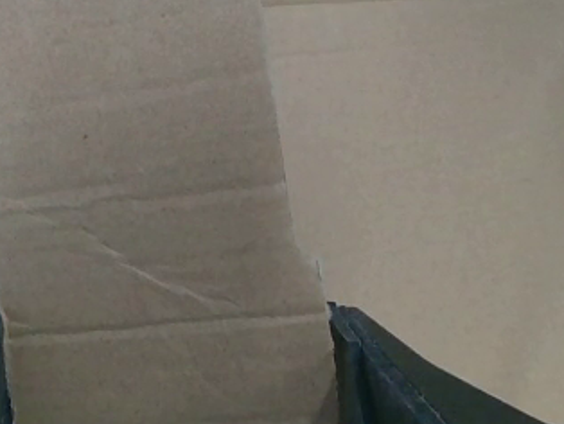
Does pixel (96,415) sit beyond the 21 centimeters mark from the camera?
no
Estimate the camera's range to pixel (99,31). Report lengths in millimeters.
Pixel (99,31) sits about 124 millimeters away.
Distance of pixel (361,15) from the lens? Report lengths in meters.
Roughly 0.246 meters.
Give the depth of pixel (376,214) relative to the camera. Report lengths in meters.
It's about 0.247 meters away.
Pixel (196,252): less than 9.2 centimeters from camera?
no
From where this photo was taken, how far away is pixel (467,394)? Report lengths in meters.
Depth: 0.097 meters.
